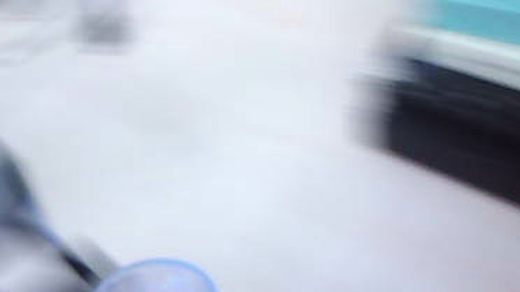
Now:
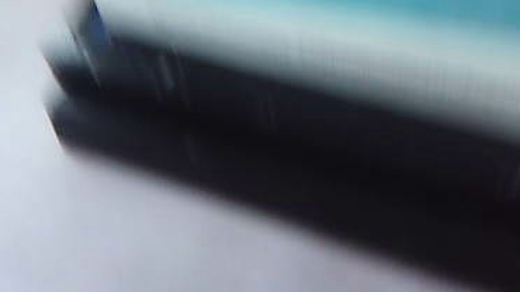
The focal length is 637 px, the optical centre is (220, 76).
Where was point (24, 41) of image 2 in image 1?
[343, 67]
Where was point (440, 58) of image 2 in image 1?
out of view
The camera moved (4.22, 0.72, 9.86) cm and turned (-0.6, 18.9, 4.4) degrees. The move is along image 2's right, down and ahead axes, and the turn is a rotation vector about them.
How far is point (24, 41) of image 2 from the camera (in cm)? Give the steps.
Match in image 1: (343, 67)
Lens distortion: small
With the camera's turn undone = (343, 67) rotated by (0.6, -18.9, -4.4) degrees = (130, 59)
Shift in x = 130 - 24 = 106 px
Pixels from centre = 130 - 220 = -90 px
Depth = (focal length * move right - pixels from centre * move ahead) / shift = (637 * 4.22 - (-90) * 9.86) / 106 = (2688.14 - (-887.4)) / 106 = 3575.54 / 106 = 33.7 cm
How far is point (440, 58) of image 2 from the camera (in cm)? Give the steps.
Match in image 1: out of view, so can't triangulate
Estimated depth ~ 19.8 cm
